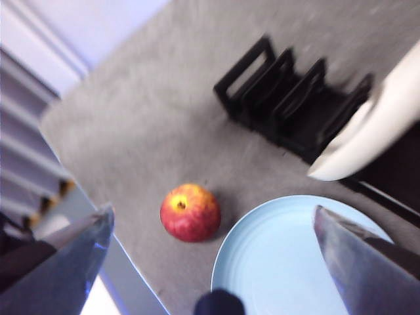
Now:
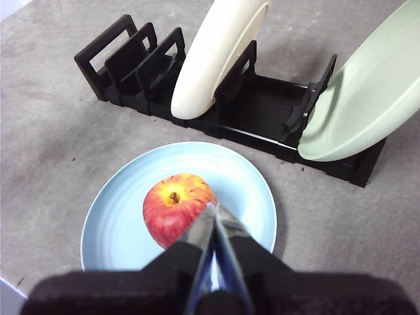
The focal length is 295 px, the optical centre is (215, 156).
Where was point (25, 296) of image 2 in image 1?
[164, 307]
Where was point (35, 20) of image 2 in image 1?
[175, 20]
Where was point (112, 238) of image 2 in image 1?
[237, 277]
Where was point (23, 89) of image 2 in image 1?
[165, 98]
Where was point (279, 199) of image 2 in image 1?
out of view
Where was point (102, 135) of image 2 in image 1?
[231, 161]
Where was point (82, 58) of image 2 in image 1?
[219, 88]
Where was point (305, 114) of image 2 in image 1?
out of view
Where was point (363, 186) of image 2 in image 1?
out of view
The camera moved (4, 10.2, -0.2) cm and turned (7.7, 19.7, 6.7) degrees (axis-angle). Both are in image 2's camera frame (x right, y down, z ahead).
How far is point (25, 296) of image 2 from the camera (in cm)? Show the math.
Same point in image 1: (164, 307)
Lens distortion: small
With the camera's turn undone = (164, 307) rotated by (-7.7, -19.7, -6.7) degrees = (64, 398)
Disparity in y = 398 - 296 = 102 px
Pixels from centre = 398 - 156 = 242 px
Depth = (focal length × move down - pixels from centre × move ahead) / disparity = (295 × 10.2 - 242 × (-0.2)) / 102 = (3009 - (-48.4)) / 102 = 3057.4 / 102 = 30.0 cm
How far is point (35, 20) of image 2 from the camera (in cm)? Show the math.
Same point in image 1: (175, 20)
Lens distortion: small
With the camera's turn undone = (175, 20) rotated by (-7.7, -19.7, -6.7) degrees = (52, 65)
Disparity in y = 65 - 20 = 45 px
Pixels from centre = 65 - 156 = -91 px
Depth = (focal length × move down - pixels from centre × move ahead) / disparity = (295 × 10.2 - (-91) × (-0.2)) / 45 = (3009 - 18.2) / 45 = 2990.8 / 45 = 66.5 cm
